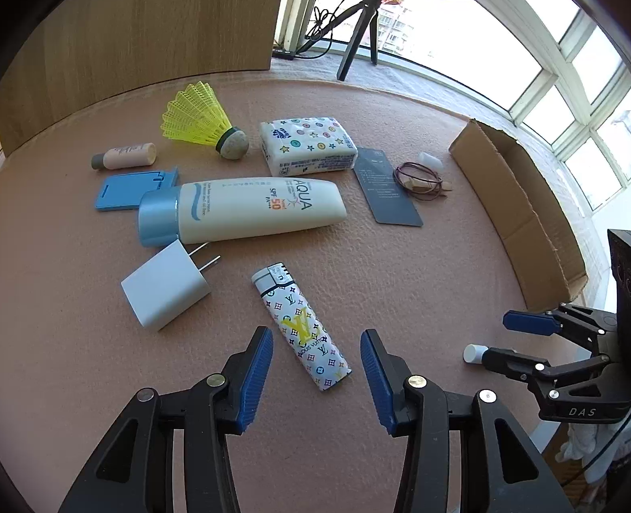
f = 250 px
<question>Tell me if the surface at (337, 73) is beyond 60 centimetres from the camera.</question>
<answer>nope</answer>
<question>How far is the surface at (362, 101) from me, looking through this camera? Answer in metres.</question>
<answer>around 0.295 metres</answer>
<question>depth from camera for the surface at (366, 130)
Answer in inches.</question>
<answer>around 10.2 inches</answer>
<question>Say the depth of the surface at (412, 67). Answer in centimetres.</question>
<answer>around 45.1 centimetres</answer>
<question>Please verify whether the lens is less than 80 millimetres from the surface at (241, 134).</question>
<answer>nope</answer>
